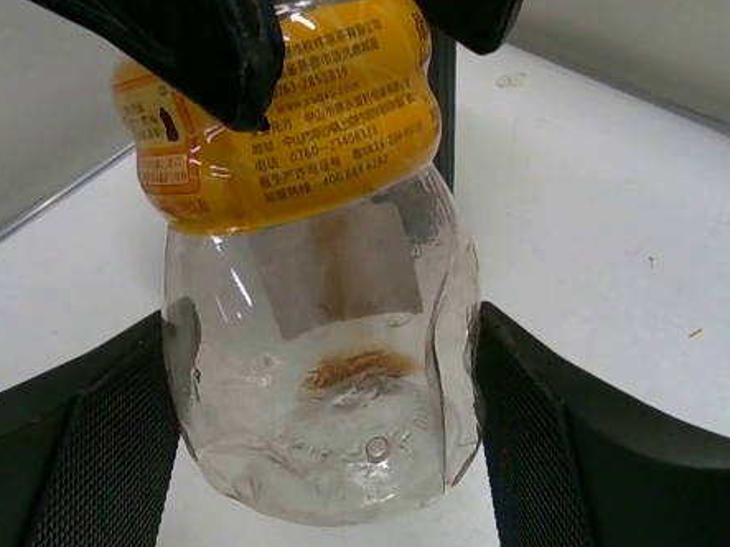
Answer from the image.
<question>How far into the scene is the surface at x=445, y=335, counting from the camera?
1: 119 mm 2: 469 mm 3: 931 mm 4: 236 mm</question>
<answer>1</answer>
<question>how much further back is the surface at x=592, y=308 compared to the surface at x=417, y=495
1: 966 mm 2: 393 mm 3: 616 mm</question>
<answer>2</answer>
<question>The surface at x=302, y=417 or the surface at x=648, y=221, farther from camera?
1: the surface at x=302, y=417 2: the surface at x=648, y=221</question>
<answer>2</answer>
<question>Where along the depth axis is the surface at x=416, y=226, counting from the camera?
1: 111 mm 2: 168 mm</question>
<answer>1</answer>
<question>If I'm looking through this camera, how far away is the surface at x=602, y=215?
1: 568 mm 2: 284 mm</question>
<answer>1</answer>
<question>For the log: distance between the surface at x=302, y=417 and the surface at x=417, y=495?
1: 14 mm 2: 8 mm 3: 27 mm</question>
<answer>3</answer>
